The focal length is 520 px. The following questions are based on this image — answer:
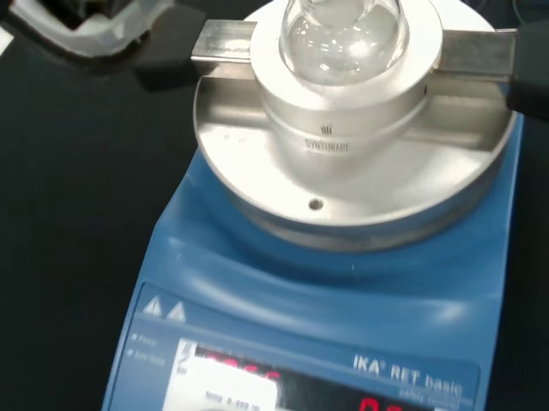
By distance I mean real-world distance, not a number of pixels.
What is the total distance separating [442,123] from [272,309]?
0.107 metres

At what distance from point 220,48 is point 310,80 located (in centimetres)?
5.1

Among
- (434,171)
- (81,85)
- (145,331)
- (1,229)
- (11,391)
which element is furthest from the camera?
(81,85)

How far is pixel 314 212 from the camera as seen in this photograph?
0.691 feet

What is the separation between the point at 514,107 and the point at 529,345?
11.4 cm

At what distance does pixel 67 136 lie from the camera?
0.354 meters

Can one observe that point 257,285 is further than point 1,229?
No

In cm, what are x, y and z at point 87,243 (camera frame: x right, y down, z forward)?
(-11.1, 2.2, 30.8)

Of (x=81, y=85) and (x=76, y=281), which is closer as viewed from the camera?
(x=76, y=281)

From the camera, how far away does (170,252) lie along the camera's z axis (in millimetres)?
250

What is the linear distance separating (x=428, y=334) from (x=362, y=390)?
3.5 cm

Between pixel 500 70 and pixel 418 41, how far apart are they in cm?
3.3

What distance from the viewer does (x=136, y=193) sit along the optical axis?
321 millimetres

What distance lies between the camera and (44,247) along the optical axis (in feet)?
1.025

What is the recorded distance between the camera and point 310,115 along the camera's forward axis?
207 millimetres

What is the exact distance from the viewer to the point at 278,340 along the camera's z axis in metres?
0.225

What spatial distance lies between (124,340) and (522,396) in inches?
7.07

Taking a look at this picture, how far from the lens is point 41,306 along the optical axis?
0.294 m

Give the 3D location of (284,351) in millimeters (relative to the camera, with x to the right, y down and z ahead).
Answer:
(3, 62, 223)

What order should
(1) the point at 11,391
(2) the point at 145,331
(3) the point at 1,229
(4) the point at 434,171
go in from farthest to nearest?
(3) the point at 1,229, (1) the point at 11,391, (2) the point at 145,331, (4) the point at 434,171

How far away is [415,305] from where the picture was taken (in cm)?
21.8

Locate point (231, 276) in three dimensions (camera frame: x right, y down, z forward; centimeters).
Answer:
(-2.1, 3.2, 23.9)

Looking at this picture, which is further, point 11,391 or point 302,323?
point 11,391
